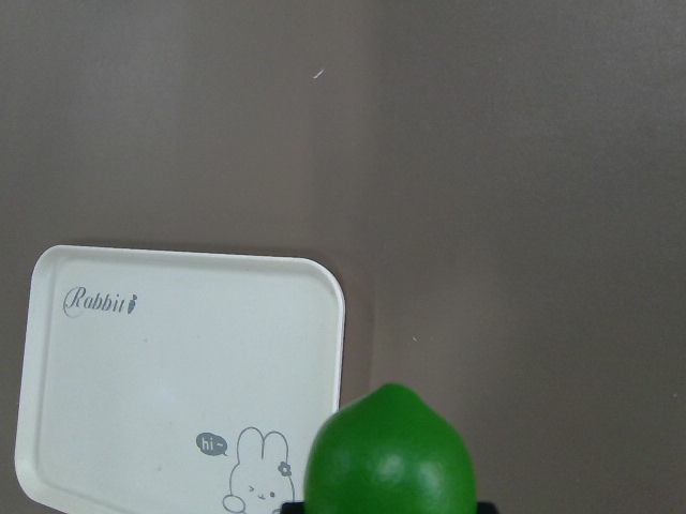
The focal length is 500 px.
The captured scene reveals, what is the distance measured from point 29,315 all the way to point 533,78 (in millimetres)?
454

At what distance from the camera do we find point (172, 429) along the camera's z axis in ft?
1.25

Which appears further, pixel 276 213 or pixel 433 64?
pixel 276 213

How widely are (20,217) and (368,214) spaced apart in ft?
1.18

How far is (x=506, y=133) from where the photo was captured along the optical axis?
0.30 meters

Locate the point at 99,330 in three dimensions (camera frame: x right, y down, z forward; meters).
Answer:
(-0.209, 0.064, 0.423)

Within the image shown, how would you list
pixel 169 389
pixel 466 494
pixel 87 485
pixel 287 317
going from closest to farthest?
pixel 466 494 < pixel 287 317 < pixel 169 389 < pixel 87 485

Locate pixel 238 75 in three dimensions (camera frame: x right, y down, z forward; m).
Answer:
(-0.082, -0.140, 0.386)

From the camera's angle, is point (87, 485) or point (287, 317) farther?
point (87, 485)

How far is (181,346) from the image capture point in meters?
0.39

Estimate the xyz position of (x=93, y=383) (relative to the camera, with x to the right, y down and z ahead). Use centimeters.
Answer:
(-21.3, 10.9, 42.1)

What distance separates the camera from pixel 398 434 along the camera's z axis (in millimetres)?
135

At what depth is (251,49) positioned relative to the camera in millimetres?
383

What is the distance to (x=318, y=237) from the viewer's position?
34.7 centimetres

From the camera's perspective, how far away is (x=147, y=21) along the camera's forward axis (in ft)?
1.41

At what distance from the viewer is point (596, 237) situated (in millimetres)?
278

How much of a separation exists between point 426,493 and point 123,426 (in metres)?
0.35

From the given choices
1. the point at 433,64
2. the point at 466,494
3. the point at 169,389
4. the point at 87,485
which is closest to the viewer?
the point at 466,494

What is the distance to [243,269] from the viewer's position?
36.7cm

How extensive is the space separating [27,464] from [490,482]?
1.322 ft

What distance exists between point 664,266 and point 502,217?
0.288ft

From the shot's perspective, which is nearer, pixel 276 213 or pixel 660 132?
pixel 660 132

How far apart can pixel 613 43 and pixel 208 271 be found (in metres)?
0.31
